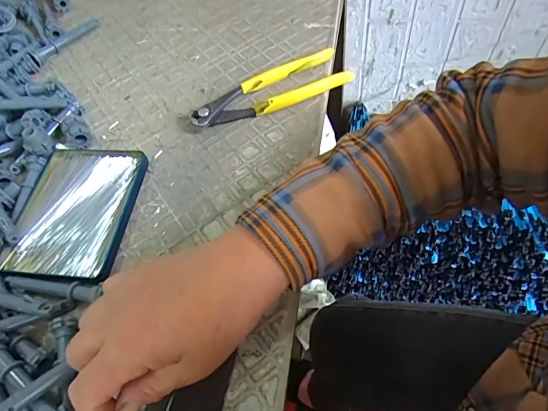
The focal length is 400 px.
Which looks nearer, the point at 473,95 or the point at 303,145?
the point at 473,95

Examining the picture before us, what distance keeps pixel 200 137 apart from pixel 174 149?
0.092 ft

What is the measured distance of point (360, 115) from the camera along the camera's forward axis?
88.2cm

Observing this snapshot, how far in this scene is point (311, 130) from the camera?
385mm

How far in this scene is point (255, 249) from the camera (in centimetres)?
22.8

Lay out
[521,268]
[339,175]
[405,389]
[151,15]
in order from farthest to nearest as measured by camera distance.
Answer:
[521,268] → [151,15] → [405,389] → [339,175]

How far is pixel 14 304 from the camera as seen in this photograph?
293 millimetres

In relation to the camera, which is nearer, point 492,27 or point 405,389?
point 405,389

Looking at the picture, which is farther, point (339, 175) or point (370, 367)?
point (370, 367)

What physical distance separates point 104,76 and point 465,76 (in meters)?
0.381

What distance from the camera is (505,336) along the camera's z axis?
426mm

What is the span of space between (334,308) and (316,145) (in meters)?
0.221

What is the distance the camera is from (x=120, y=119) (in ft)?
1.382

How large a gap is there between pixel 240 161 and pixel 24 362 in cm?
22.5

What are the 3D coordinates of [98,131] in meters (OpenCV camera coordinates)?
(-0.181, -0.077, 0.415)

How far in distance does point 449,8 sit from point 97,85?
0.601 metres

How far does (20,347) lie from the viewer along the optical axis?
0.285m

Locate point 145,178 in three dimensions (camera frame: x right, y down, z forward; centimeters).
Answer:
(-11.9, -2.5, 37.4)

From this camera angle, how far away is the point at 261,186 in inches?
13.96

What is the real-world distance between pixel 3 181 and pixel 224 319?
28.8 centimetres

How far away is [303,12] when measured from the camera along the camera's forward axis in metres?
0.480

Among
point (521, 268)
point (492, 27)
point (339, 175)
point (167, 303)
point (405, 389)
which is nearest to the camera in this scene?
point (167, 303)

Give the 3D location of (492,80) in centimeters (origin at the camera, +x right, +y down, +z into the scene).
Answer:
(13.5, -7.7, 24.8)
